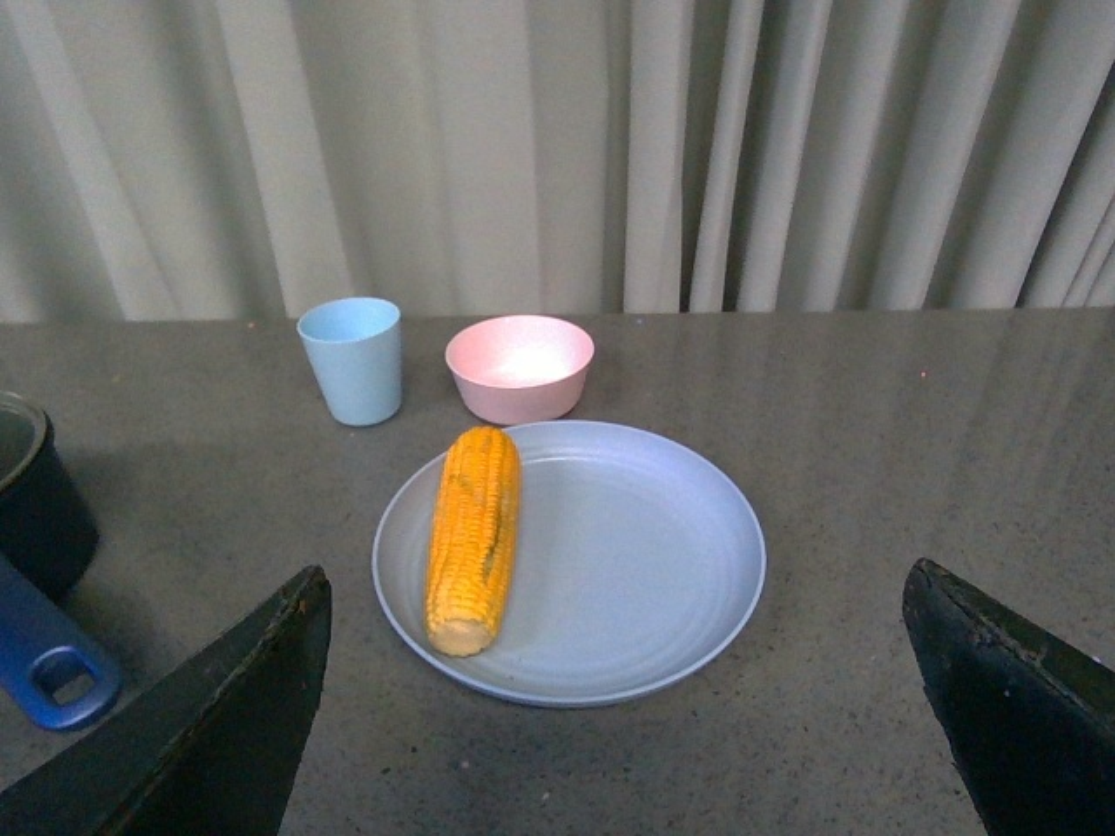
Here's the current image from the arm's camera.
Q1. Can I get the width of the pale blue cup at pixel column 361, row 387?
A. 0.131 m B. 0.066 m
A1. B

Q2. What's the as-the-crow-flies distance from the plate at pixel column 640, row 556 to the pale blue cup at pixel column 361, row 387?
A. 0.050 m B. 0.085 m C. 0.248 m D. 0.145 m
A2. C

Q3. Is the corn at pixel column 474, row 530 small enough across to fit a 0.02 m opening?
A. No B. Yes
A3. A

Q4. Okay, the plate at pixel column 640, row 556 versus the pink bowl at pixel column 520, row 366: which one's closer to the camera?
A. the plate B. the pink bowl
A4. A

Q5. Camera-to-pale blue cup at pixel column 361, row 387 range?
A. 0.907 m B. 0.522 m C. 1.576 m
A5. B

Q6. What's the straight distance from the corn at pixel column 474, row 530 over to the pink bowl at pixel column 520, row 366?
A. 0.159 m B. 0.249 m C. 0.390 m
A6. B

